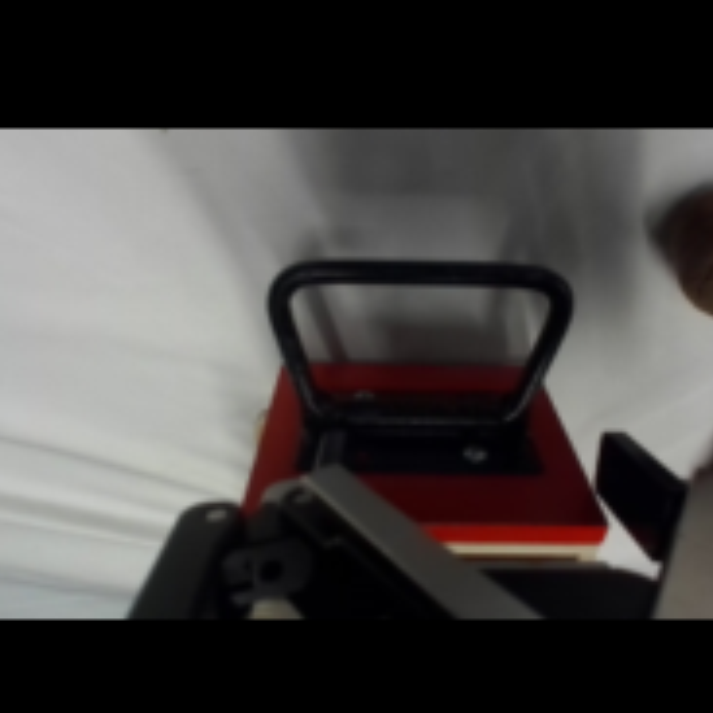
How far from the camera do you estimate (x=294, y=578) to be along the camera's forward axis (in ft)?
0.33

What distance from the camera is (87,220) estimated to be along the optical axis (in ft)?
0.62

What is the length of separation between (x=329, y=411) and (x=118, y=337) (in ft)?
0.37

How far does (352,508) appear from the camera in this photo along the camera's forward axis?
0.309 feet

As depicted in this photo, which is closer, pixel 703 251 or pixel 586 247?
pixel 703 251

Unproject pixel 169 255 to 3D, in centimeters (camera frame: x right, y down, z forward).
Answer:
(-7.5, -4.1, 19.6)

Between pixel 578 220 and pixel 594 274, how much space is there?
2.6cm

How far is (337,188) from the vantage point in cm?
17.9

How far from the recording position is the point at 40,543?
30.7 centimetres

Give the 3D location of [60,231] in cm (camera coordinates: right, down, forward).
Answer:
(-11.5, -4.9, 19.3)

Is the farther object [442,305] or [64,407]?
[64,407]

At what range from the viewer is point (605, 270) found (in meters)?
0.19

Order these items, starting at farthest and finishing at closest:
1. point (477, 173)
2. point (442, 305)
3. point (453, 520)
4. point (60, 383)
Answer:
point (60, 383)
point (442, 305)
point (477, 173)
point (453, 520)

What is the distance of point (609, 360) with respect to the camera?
0.706ft

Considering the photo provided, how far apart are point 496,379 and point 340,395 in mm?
66

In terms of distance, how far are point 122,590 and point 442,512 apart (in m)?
0.30

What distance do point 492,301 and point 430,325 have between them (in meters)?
0.03

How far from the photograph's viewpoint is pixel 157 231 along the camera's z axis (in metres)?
0.19

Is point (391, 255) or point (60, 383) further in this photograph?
point (60, 383)

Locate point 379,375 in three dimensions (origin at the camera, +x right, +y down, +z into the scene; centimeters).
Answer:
(1.0, 0.9, 20.5)

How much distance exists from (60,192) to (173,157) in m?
0.05

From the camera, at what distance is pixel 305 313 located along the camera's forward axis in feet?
0.68

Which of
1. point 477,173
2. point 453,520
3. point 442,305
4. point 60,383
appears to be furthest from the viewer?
point 60,383
